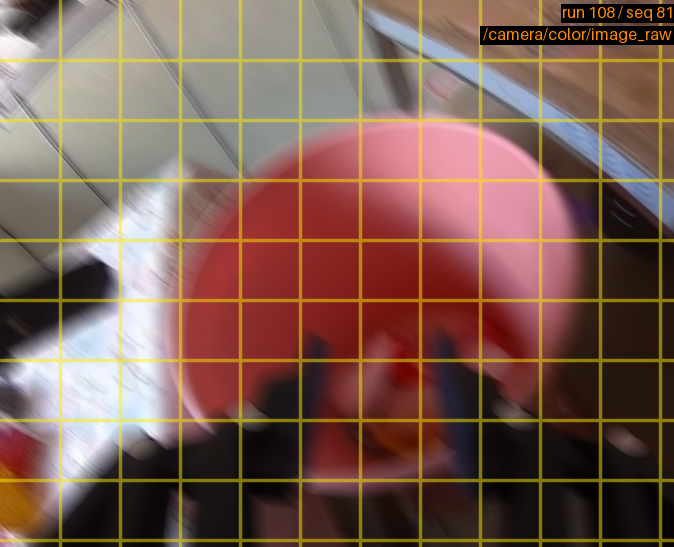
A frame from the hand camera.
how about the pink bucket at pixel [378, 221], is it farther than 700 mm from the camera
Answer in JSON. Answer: {"estimate": false}
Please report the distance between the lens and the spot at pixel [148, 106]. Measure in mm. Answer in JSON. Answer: {"estimate_mm": 828}
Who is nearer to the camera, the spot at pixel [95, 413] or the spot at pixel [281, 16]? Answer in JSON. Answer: {"estimate": "spot at pixel [95, 413]"}
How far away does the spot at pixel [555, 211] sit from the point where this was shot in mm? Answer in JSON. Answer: {"estimate_mm": 154}
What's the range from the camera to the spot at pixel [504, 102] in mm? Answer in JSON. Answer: {"estimate_mm": 246}
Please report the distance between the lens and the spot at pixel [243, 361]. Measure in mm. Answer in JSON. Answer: {"estimate_mm": 241}
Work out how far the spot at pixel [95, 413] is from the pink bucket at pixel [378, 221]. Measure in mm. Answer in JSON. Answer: {"estimate_mm": 264}
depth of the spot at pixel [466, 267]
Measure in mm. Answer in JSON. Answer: {"estimate_mm": 311}
